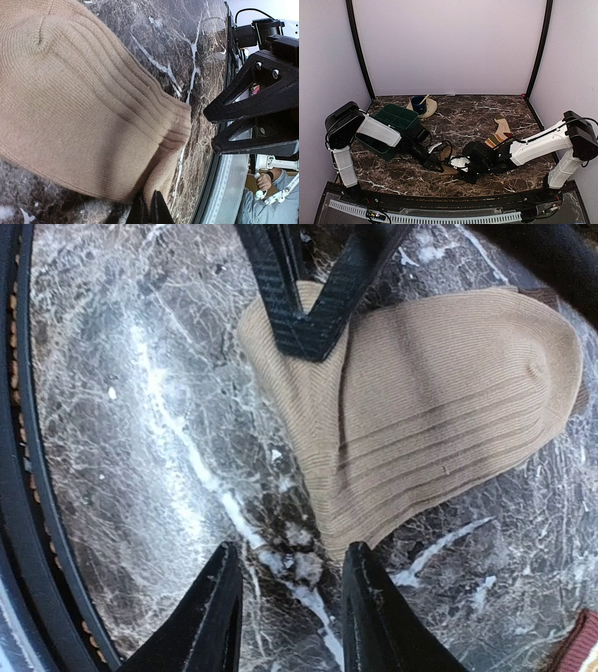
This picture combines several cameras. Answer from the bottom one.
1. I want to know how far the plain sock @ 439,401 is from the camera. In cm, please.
Close to 11.7 centimeters.
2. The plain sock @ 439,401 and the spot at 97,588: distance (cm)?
It's about 16.5 centimeters.
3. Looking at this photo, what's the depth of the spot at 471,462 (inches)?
Roughly 4.6 inches.
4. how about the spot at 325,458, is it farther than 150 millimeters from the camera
nope
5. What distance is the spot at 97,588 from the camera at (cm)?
Maybe 11.4 centimeters.
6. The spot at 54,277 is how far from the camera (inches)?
Approximately 4.5 inches.
